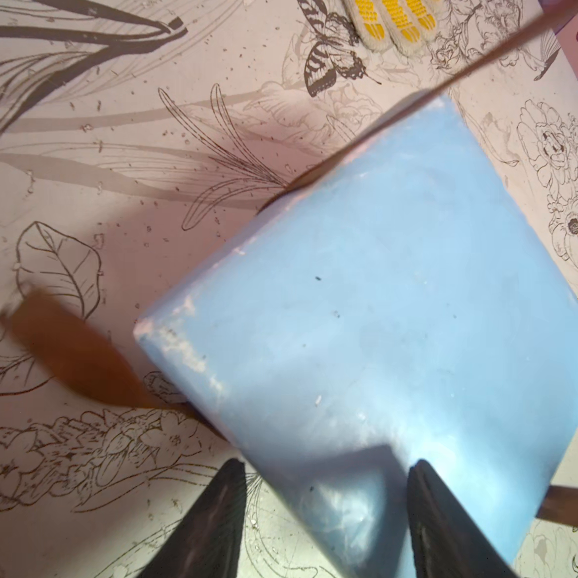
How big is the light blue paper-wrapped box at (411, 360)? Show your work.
Physical size: about 13.0 cm
Edges: (276, 202), (537, 507)
Size in pixels = sqrt((537 - 276)^2 + (507 - 202)^2) = 401 px
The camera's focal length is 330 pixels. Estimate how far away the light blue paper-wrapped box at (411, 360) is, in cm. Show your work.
Distance from the camera = focal length * physical size / size in pixels = 330 * 13.0 / 401 = 10.7 cm
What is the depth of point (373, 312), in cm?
10.0
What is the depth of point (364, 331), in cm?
9.7
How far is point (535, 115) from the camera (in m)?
0.349
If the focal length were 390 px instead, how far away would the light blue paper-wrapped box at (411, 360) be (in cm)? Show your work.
Distance from the camera = focal length * physical size / size in pixels = 390 * 13.0 / 401 = 12.6 cm
